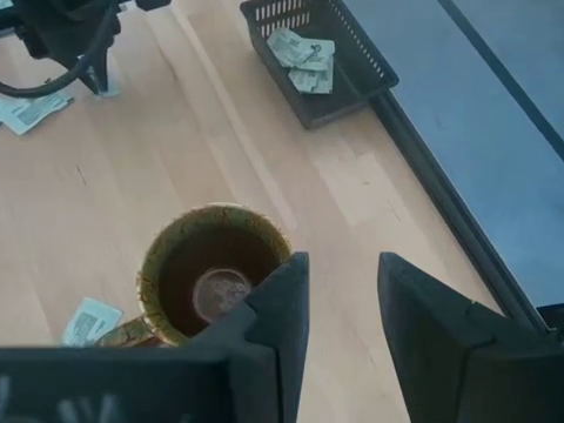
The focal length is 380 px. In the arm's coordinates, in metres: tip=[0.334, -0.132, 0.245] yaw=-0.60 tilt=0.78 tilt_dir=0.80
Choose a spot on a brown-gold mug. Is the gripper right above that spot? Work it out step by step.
Brown-gold mug: pixel (219, 250)
Spot straight below the gripper: (261, 339)
Offset right in the image ≈ -0.042 m
Offset up in the image ≈ 0.063 m
Image right, in the arm's axes = (cos(yaw), sin(yaw)) = (cos(-0.60), sin(-0.60)) = (0.825, -0.565)
Image up, in the arm's axes = (-sin(yaw), cos(yaw)) = (0.565, 0.825)
Move = offset right · image right + offset up · image up = -0.042 · (0.825, -0.565) + 0.063 · (0.565, 0.825) = (0.001, 0.076) m
Goal = tip + move = (0.334, -0.132) + (0.001, 0.076) = (0.335, -0.056) m
Distance to move = √(0.001² + 0.076²) = 0.076 m
Lined up (within 0.02 m)? 0.076 ≥ 0.02, so no
